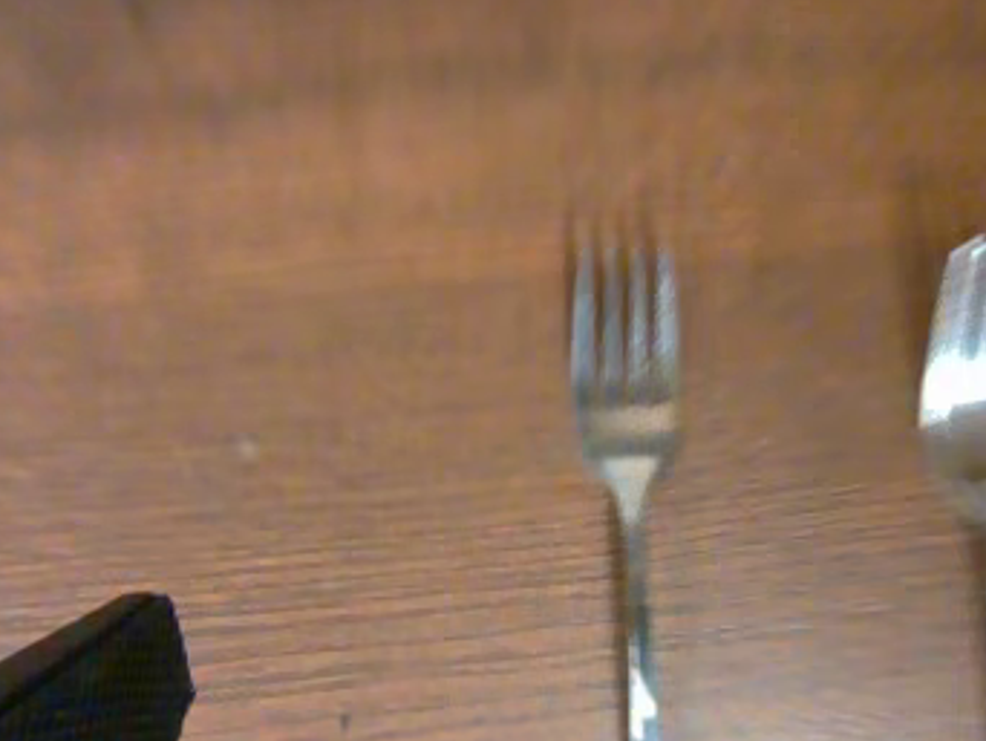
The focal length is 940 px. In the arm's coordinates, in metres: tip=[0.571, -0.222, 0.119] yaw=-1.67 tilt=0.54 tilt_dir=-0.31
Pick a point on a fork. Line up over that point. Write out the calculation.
Fork: at (984, 361)
Going straight down, the gripper lands at: (556, 502)
Offset right in the picture ≈ 0.105 m
Offset up in the picture ≈ 0.035 m
Picture right, in the arm's axes = (cos(yaw), sin(yaw)) = (cos(-1.67), sin(-1.67)) = (-0.099, -0.995)
Picture up, in the arm's axes = (-sin(yaw), cos(yaw)) = (0.995, -0.099)
Move = offset right × picture right + offset up × picture up = 0.105 × (-0.099, -0.995) + 0.035 × (0.995, -0.099) = (0.024, -0.108) m
New position = tip + move = (0.571, -0.222) + (0.024, -0.108) = (0.595, -0.330) m
Distance to move = √(0.024² + (-0.108)²) = 0.111 m
Lined up before moving (within 0.02 m)? 0.111 ≥ 0.02, so no
